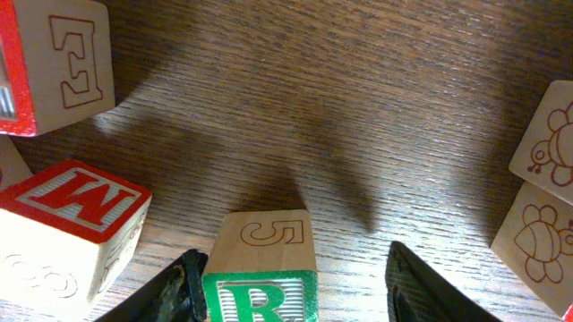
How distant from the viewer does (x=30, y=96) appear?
6.0 cm

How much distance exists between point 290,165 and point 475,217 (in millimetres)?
69

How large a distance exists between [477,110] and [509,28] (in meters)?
0.024

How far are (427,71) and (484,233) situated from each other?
0.209ft

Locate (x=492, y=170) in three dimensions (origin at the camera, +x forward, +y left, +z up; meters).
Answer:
(0.096, -0.069, -0.003)

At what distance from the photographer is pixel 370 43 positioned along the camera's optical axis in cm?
8.3

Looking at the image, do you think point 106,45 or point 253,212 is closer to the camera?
point 106,45

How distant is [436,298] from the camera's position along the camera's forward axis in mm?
62

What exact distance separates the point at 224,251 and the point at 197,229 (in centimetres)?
2.8

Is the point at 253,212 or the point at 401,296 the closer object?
the point at 401,296

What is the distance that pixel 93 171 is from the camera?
0.095m

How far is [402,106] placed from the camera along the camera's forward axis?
8.9cm

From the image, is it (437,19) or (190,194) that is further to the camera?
(190,194)

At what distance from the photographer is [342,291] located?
115 mm

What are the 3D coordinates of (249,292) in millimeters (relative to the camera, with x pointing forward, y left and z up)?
(75, 10, -34)

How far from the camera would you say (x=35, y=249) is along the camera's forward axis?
0.074m

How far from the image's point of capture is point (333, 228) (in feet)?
0.345

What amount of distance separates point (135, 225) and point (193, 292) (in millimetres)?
30

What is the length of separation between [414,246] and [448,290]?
4.5 cm

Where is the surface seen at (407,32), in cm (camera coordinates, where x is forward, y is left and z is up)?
(8.2, -3.4, 3.7)

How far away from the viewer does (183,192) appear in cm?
10.1
